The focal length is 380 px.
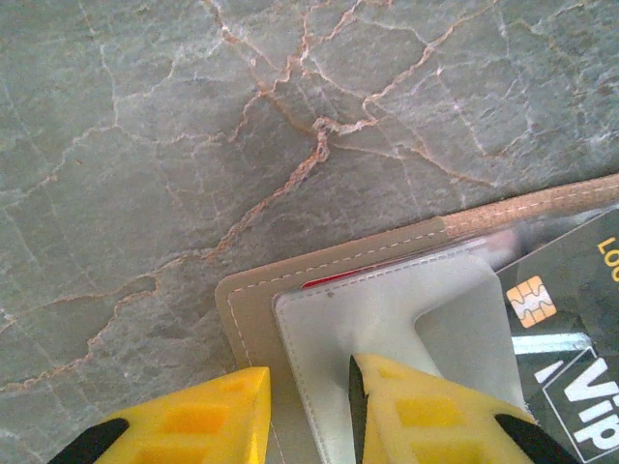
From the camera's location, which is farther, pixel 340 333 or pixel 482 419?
pixel 340 333

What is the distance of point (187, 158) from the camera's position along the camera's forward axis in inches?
3.43

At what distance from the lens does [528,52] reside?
8.6 centimetres

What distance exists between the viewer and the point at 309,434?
104 mm

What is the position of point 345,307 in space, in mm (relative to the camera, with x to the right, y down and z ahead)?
(10, 19, 94)

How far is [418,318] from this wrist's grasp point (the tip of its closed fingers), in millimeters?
30

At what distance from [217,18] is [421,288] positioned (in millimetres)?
77

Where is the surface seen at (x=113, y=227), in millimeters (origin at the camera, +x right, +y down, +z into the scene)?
(-45, -1, 90)

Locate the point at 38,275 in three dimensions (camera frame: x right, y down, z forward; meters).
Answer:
(-0.065, 0.010, 0.091)

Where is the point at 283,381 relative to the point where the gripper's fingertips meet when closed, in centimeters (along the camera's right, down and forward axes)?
(-0.7, 0.5, 0.7)

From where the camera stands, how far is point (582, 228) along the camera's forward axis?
0.09 meters

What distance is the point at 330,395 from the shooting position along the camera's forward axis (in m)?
0.10

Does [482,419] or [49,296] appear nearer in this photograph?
[482,419]

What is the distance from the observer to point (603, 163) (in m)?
0.09

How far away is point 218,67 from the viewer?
83 mm

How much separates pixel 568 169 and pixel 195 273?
9.5 centimetres

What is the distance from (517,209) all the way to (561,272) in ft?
0.07

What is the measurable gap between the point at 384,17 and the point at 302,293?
0.07 metres

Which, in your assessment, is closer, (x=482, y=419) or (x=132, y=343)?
(x=482, y=419)

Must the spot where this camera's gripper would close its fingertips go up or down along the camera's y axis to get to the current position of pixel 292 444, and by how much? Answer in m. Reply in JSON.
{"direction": "down", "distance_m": 0.025}

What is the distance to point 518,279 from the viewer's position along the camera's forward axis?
94 mm

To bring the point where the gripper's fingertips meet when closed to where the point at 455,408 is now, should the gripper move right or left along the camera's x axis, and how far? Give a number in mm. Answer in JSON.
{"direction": "right", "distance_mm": 25}

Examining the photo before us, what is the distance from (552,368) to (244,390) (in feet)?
0.26

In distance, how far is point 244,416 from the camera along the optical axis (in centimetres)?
6.5

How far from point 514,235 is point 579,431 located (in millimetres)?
57
